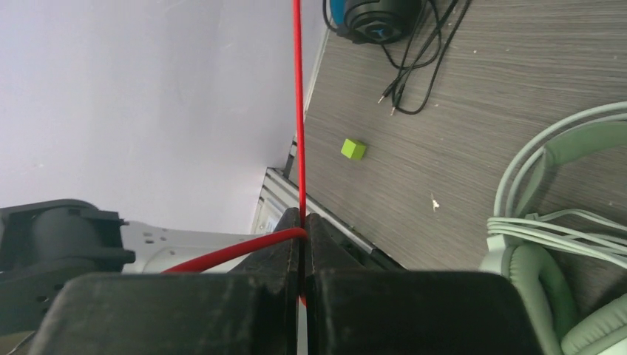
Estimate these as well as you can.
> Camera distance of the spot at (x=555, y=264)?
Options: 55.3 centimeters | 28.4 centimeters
28.4 centimeters
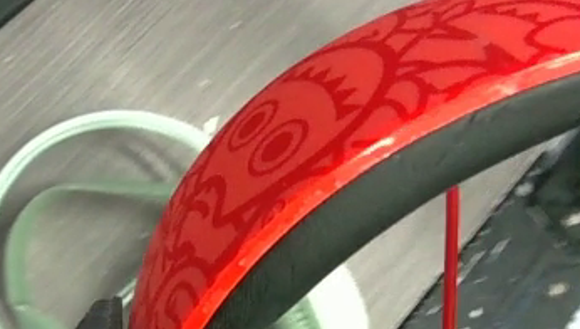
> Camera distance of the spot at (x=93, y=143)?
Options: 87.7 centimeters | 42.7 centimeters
42.7 centimeters
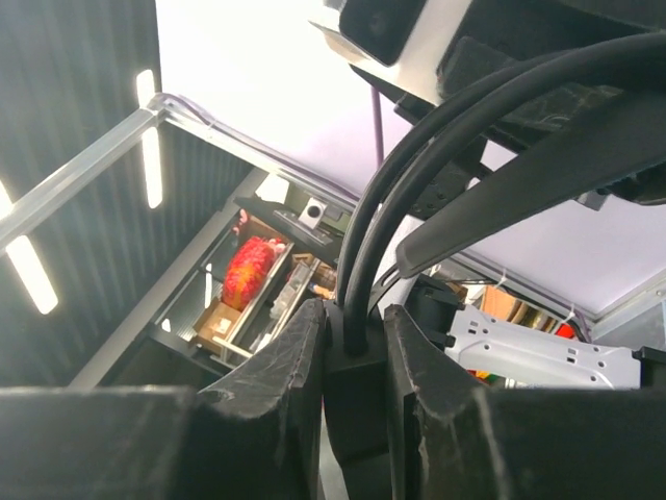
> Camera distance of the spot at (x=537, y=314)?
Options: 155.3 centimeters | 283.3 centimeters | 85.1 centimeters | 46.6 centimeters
85.1 centimeters
